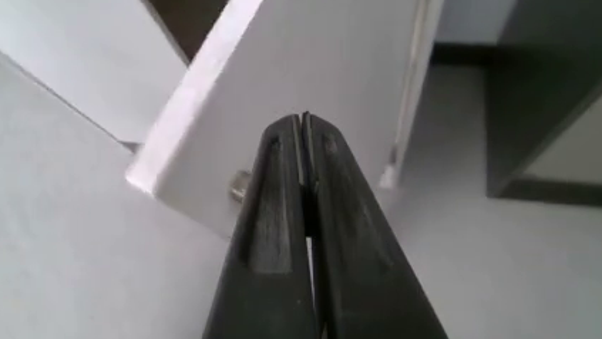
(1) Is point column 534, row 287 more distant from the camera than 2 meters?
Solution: No.
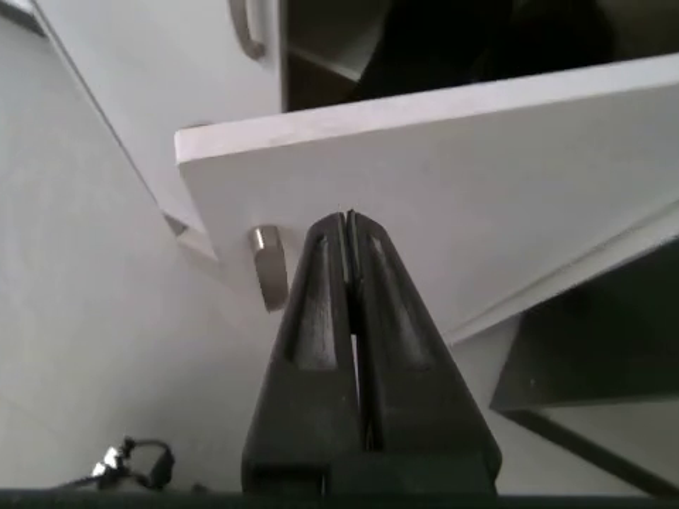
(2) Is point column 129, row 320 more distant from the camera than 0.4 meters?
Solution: Yes.
